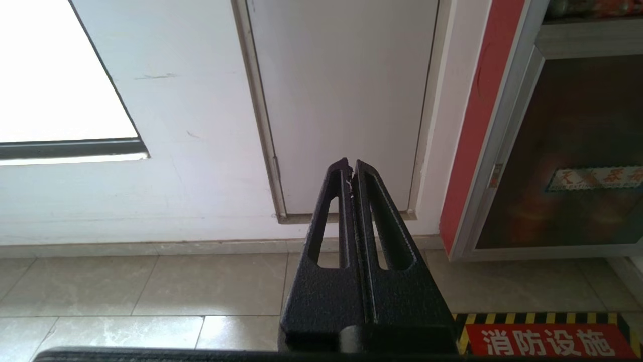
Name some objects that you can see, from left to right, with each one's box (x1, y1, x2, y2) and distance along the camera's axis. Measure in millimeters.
1. window: [0, 0, 147, 165]; 1117 mm
2. white door: [248, 0, 438, 214]; 993 mm
3. red floor sign: [466, 324, 636, 358]; 1104 mm

